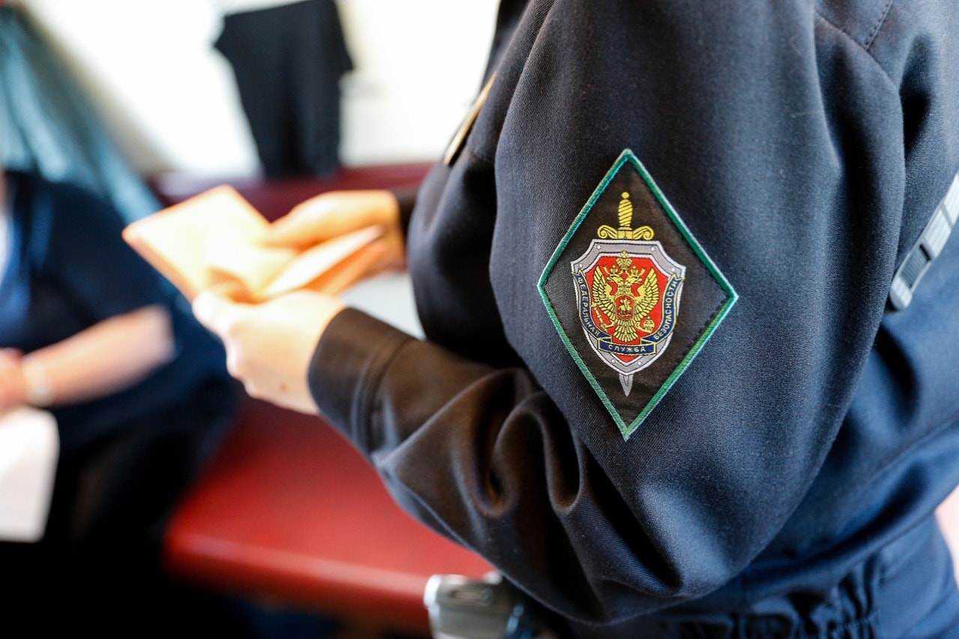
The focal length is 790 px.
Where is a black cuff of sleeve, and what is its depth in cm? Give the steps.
Location: (352, 371)
Edges: (342, 433), (362, 312)
Apparent size = √((362 - 342)² + (433 - 312)²) = 123 px
Physical size ≈ 8.0 cm
Distance = focal length · physical size / apparent size = 790 · 8.0 / 123 = 51.4 cm
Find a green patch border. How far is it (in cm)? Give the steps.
Location: (688, 241)
Edges: (628, 149), (634, 431)
Apparent size = √((634 - 628)² + (431 - 149)²) = 282 px
Physical size ≈ 12.5 cm
Distance = focal length · physical size / apparent size = 790 · 12.5 / 282 = 35.0 cm
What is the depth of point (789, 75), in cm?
32.9
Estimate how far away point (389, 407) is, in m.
0.492
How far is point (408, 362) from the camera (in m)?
0.499
